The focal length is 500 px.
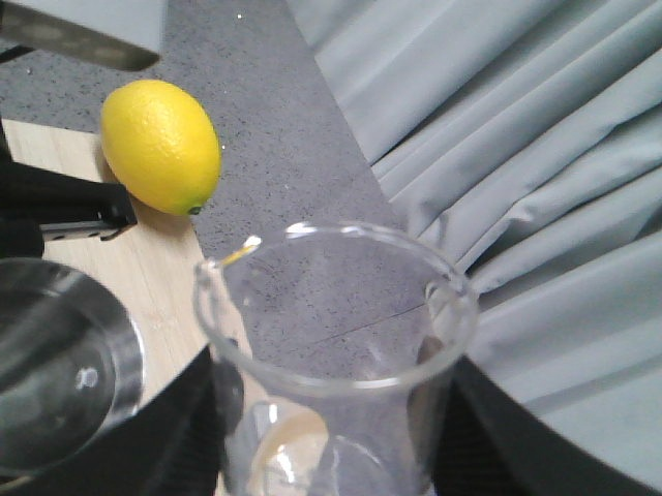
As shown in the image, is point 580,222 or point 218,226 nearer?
point 218,226

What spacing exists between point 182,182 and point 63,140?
0.080m

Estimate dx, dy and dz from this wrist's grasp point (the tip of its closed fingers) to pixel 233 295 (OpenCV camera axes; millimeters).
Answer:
(-25, -18, 3)

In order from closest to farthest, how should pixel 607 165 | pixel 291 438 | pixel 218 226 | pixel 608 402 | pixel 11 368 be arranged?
1. pixel 291 438
2. pixel 11 368
3. pixel 218 226
4. pixel 607 165
5. pixel 608 402

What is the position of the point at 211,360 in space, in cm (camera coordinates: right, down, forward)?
(-2.5, 2.5, 10.2)

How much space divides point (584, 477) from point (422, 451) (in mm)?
36

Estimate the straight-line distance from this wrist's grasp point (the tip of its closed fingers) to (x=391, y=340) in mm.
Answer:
20

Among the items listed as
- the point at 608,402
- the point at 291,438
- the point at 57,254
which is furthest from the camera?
the point at 608,402

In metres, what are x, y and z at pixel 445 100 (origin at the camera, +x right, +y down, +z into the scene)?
(0.137, -0.169, 0.630)

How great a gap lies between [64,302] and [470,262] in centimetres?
50.4

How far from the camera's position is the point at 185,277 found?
32.0 cm

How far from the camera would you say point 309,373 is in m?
0.135

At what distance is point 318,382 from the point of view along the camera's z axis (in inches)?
3.09

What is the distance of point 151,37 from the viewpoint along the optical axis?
0.453 ft

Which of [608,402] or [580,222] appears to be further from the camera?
[608,402]

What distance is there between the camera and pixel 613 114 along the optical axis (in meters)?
0.484

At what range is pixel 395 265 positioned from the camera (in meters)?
0.114

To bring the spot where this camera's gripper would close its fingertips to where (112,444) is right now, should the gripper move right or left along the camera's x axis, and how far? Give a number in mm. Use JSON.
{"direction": "left", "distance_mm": 33}

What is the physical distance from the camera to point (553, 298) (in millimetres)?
530

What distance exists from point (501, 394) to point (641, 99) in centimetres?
48.9

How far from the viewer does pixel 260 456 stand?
0.303 feet

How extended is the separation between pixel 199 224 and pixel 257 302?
261 millimetres

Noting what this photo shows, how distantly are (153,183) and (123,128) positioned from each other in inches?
1.34

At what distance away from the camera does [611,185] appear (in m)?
0.492

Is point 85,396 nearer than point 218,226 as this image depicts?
Yes

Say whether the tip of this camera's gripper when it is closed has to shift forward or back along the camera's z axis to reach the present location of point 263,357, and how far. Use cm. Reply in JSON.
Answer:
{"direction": "forward", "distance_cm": 2.9}

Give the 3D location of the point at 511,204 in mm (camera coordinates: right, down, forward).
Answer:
(189, -35, 543)
